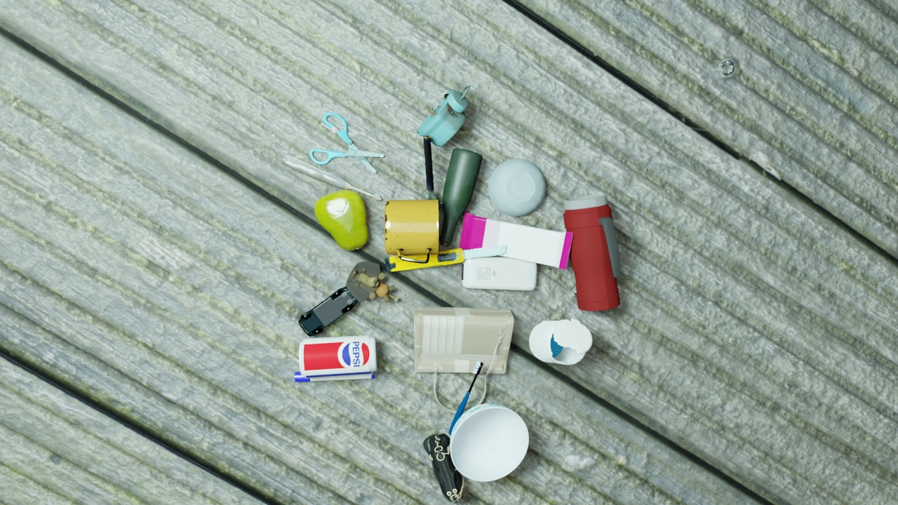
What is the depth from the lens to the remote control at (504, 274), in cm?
117.6
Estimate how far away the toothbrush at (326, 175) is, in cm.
114.5
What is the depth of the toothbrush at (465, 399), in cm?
116.9
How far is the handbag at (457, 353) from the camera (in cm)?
117.8
